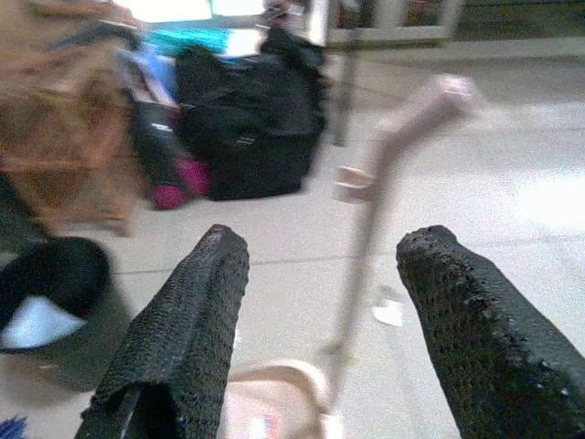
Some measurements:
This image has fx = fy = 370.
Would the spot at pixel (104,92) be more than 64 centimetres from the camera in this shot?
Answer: Yes.
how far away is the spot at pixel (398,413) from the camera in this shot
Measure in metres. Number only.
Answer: 0.714
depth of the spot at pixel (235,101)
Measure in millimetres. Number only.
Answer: 964
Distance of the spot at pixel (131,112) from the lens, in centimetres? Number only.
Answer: 94.6
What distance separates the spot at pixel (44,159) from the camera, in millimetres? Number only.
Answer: 880
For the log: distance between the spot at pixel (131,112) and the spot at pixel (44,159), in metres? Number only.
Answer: 0.232
